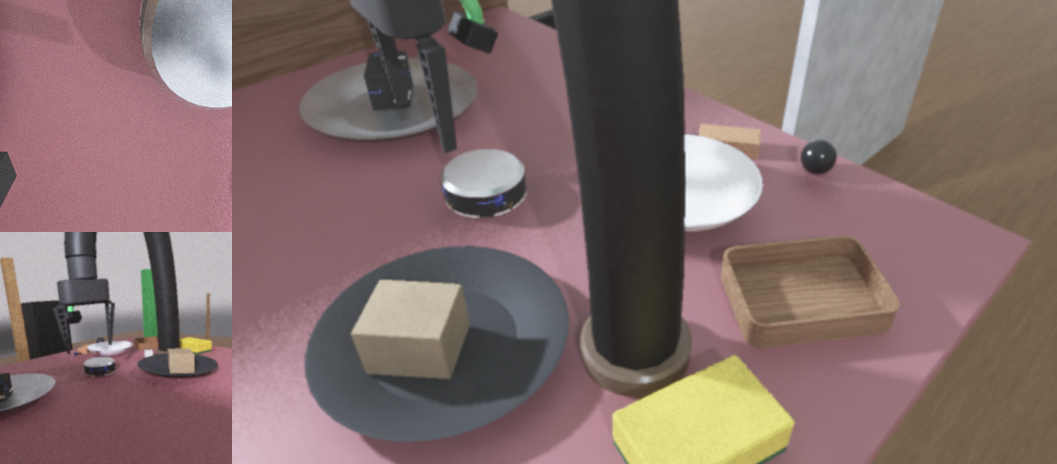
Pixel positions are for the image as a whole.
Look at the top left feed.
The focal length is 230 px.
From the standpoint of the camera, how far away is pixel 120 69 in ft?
0.497

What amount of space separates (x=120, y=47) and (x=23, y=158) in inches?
4.80

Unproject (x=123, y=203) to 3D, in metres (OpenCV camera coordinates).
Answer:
(0.007, 0.084, 0.223)

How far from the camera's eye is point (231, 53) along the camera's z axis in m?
0.107

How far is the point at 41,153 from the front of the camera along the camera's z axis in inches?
7.59

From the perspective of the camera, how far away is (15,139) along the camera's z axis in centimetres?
18.6

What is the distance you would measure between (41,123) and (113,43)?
0.082m

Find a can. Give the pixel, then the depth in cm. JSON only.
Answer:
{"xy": [227, 46], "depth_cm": 10.6}

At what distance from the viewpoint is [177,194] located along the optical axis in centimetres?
21.4

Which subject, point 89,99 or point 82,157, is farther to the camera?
point 82,157

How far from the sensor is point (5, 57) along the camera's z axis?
151 mm

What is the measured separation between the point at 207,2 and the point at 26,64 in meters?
0.112

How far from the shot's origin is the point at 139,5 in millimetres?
131

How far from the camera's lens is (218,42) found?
0.105 m

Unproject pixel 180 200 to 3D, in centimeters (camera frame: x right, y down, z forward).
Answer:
(6.1, 8.0, 21.8)

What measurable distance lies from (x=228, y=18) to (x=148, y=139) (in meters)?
0.105
